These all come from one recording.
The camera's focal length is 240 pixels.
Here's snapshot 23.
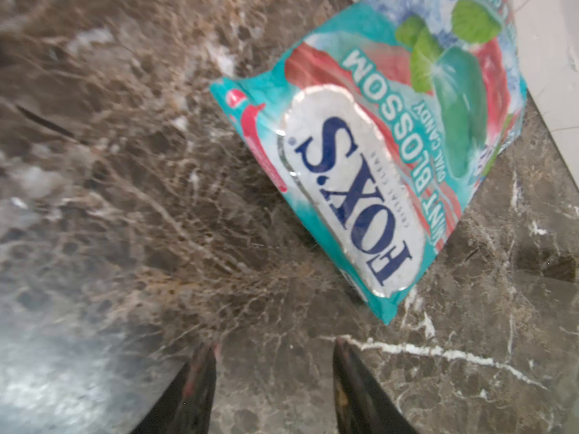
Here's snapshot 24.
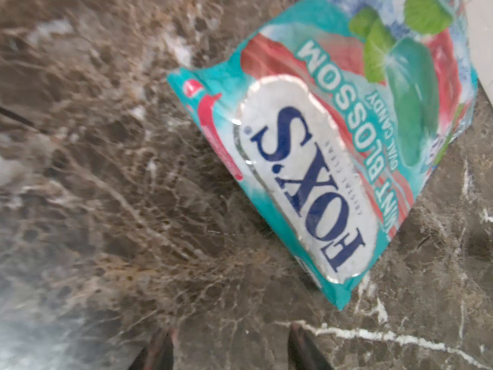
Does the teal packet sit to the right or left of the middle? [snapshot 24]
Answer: right
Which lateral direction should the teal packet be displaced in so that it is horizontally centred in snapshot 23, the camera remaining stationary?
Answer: left
